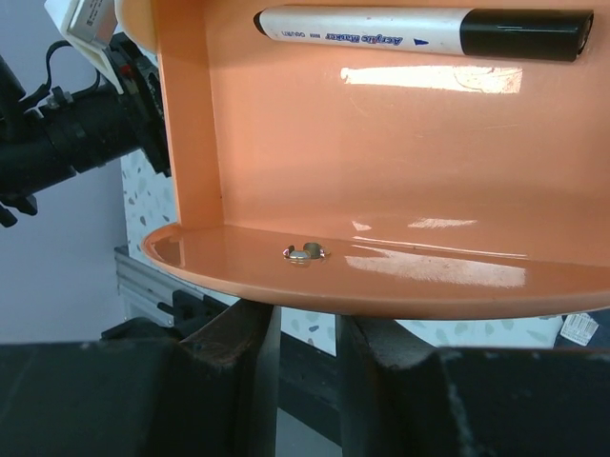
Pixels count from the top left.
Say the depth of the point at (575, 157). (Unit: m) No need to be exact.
Approximately 0.14 meters.
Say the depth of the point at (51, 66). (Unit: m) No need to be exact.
Approximately 0.55 meters.
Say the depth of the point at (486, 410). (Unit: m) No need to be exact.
Approximately 0.03 meters.
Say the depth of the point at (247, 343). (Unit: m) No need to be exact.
Approximately 0.08 meters.
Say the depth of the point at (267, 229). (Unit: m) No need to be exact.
Approximately 0.20 meters.
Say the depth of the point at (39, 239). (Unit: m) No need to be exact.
Approximately 0.60 meters.
